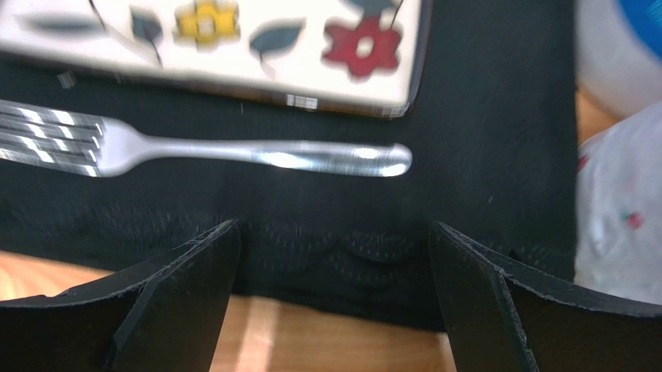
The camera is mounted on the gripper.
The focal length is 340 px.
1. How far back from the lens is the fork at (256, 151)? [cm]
16.8 centimetres.
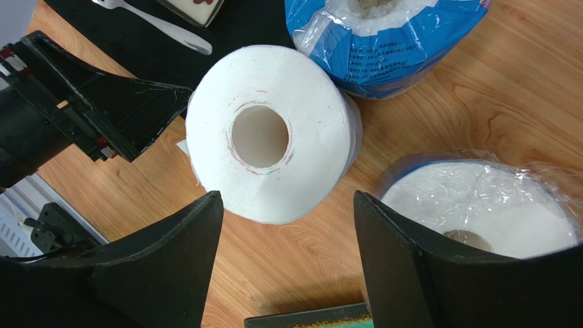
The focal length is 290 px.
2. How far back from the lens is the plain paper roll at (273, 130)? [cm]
19.3 centimetres.
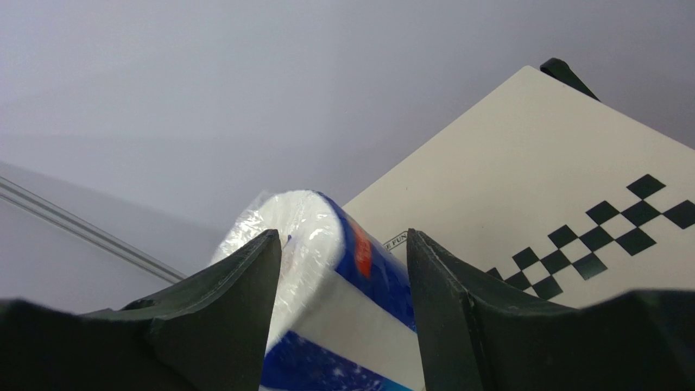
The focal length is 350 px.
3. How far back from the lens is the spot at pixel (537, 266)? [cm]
20.9 centimetres.
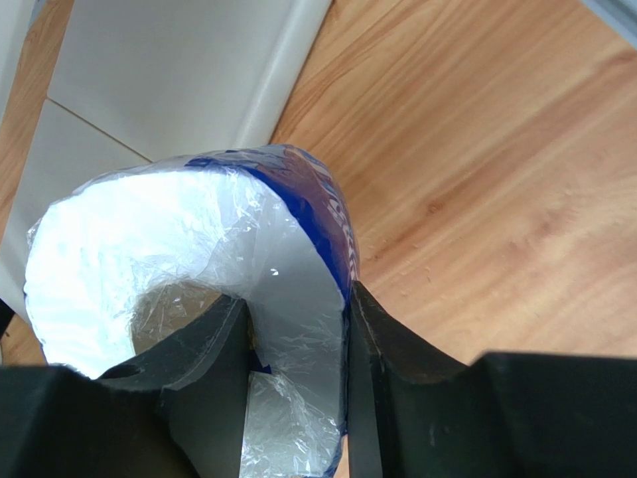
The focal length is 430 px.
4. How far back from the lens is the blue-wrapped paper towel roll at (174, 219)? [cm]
11.5 centimetres.
